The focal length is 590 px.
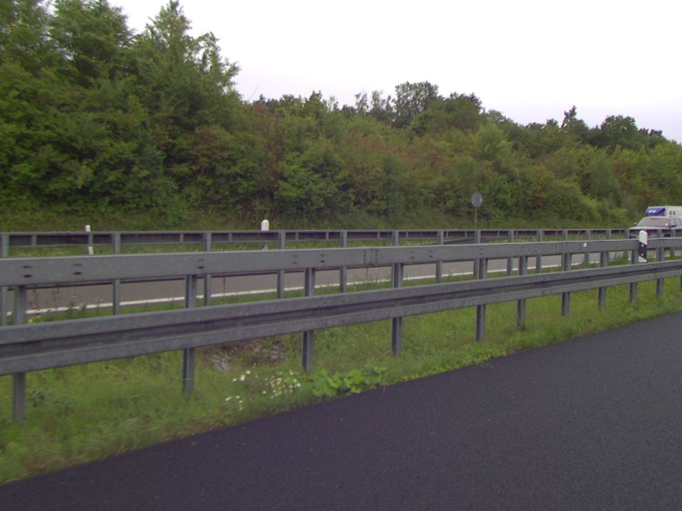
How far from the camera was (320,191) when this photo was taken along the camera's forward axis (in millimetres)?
27738

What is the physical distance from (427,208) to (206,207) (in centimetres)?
1396

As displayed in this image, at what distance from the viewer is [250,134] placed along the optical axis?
26.1 metres

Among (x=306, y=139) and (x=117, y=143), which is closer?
(x=117, y=143)

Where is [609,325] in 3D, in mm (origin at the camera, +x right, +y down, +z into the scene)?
(3867, 961, 8663)

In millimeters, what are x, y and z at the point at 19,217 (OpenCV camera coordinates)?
(-10485, -1204, 18976)

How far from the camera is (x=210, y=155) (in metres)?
24.8

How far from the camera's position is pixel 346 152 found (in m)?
31.0

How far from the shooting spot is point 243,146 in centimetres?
2524

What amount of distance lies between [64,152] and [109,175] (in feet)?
10.4

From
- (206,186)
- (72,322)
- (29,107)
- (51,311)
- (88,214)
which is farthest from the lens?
(206,186)

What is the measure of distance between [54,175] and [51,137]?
142 centimetres

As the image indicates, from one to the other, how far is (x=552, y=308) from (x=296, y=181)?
55.4ft

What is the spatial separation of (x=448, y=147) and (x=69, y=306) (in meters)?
33.4

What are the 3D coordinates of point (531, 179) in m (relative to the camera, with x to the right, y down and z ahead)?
(12.73, -4.93, 39.43)

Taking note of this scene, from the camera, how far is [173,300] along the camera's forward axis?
355 inches

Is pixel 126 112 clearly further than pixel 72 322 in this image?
Yes

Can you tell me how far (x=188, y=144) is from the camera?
79.0ft

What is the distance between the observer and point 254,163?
2499 cm

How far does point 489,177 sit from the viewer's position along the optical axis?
3725cm

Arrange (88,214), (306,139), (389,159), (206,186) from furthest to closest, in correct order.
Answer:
(389,159)
(306,139)
(206,186)
(88,214)

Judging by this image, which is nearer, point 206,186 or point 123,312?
point 123,312

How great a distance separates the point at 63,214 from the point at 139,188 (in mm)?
2998
